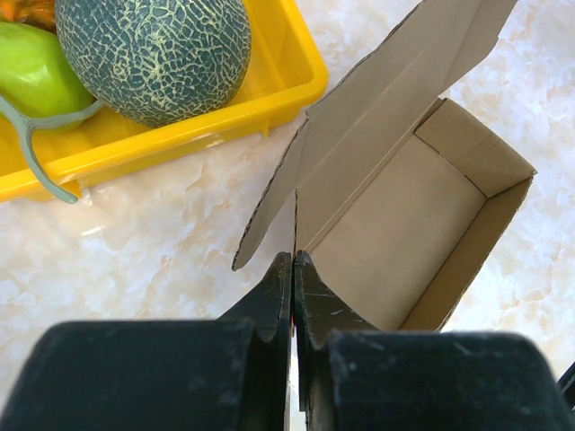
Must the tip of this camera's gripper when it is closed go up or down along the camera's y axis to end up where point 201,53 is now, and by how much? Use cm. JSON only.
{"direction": "up", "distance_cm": 11.2}

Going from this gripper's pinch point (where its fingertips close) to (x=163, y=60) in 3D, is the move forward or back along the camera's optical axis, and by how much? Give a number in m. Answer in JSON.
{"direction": "forward", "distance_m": 0.044}

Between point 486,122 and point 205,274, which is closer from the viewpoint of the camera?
point 205,274

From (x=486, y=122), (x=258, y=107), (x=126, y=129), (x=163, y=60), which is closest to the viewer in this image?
(x=163, y=60)

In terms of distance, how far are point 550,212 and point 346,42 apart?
0.797ft

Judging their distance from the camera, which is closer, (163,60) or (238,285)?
(163,60)

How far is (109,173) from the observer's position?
257 millimetres

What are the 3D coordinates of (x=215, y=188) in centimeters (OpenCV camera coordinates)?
(-6.2, -2.3, 28.4)

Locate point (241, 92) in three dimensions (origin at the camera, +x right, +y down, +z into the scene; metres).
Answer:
(-0.044, -0.107, 0.303)

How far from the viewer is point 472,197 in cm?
30.6

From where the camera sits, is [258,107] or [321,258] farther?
[321,258]

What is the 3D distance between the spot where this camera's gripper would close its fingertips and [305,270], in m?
0.030

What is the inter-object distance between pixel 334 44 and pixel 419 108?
0.137 meters

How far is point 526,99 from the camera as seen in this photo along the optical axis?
338 mm

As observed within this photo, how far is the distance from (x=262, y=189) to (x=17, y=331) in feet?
0.667

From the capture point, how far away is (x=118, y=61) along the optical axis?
0.631 ft

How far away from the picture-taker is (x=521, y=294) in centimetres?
29.1

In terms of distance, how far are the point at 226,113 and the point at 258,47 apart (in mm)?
117

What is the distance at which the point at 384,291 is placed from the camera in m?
0.277

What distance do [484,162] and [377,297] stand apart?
0.140 m

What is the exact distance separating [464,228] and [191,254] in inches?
8.94

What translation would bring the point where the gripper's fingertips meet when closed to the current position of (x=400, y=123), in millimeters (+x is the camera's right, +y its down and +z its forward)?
(66, -77, 68)

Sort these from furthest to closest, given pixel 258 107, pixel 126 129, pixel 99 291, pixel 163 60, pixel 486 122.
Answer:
1. pixel 486 122
2. pixel 126 129
3. pixel 99 291
4. pixel 258 107
5. pixel 163 60

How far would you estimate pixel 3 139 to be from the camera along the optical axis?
260 millimetres

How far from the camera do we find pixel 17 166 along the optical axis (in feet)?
0.857

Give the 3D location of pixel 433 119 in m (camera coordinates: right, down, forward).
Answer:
(0.116, -0.079, 0.287)

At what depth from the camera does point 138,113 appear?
22.1cm
